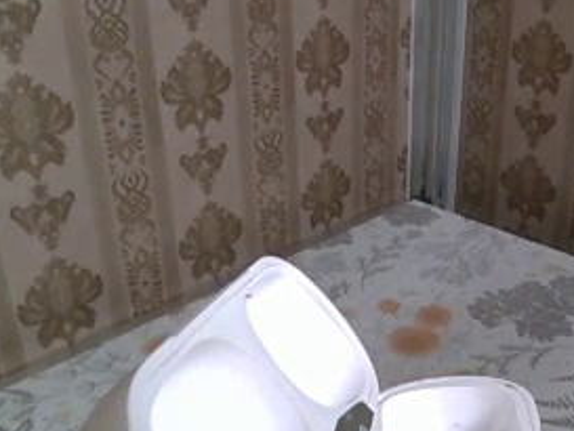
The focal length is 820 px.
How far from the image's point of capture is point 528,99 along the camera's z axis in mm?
802

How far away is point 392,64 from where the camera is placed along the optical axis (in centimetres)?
83.9

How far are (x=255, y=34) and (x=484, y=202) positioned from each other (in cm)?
32.8

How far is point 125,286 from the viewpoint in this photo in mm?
693

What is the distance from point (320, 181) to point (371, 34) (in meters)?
0.151

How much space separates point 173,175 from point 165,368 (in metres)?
0.638

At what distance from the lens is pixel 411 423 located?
0.089 m

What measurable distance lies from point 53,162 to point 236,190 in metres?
0.173

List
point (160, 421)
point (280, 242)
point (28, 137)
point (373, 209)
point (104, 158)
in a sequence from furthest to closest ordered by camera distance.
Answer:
point (373, 209) > point (280, 242) > point (104, 158) > point (28, 137) > point (160, 421)

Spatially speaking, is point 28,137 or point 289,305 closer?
point 289,305

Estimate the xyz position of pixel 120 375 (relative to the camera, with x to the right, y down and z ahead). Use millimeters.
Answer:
(-115, 114, 601)

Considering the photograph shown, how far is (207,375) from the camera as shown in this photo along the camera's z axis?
68mm

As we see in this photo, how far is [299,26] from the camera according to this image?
74.1cm

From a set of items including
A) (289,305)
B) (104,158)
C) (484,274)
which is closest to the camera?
(289,305)

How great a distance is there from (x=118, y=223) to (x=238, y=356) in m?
0.609

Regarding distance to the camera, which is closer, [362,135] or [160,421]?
[160,421]

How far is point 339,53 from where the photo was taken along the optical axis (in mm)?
783

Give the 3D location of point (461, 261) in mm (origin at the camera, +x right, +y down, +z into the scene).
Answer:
(159, 42, 734)

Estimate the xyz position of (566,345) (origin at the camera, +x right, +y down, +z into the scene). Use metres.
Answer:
(0.215, 0.100, 0.603)

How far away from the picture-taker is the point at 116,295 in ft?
2.261

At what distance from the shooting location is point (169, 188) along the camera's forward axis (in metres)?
0.696

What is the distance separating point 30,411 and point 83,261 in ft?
0.429

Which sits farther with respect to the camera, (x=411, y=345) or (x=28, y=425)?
(x=411, y=345)
